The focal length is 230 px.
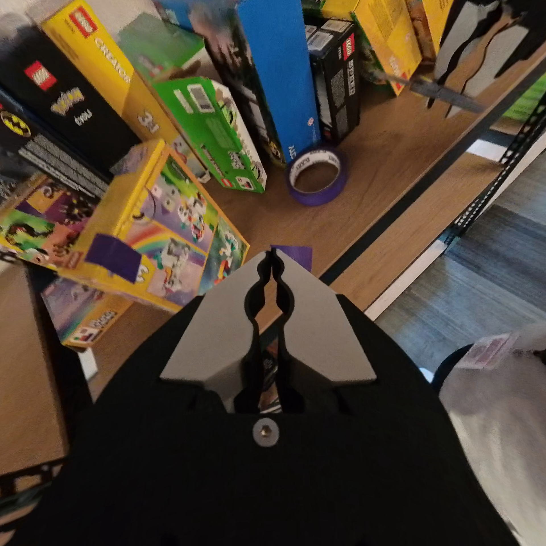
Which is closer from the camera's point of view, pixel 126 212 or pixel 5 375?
pixel 126 212

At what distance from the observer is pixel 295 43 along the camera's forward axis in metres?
0.268

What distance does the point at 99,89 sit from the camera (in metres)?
0.312

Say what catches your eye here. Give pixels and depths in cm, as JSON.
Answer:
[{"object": "purple tape roll", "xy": [317, 177], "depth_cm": 39.2}, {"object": "blue box", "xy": [277, 76], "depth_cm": 28.1}, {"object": "yellow unicorn box", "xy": [165, 233], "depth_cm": 22.0}]

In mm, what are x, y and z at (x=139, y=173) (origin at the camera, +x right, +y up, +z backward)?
(-117, 87, -200)

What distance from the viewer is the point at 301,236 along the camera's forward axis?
0.354m

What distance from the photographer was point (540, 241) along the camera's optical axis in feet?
4.145

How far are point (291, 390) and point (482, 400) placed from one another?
0.258m

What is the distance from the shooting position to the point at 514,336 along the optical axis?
0.316 meters

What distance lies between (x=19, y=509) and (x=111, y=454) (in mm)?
296

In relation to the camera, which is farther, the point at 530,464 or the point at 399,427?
the point at 530,464

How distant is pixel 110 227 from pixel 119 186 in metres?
0.049

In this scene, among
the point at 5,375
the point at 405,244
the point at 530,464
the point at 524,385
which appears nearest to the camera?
the point at 530,464

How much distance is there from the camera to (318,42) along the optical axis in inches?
11.56

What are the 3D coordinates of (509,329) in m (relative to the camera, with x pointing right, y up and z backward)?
(1.197, -0.285, -1.158)

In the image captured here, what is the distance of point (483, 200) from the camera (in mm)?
1128

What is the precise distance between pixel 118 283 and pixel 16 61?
0.292m

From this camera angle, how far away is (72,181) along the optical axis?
320mm
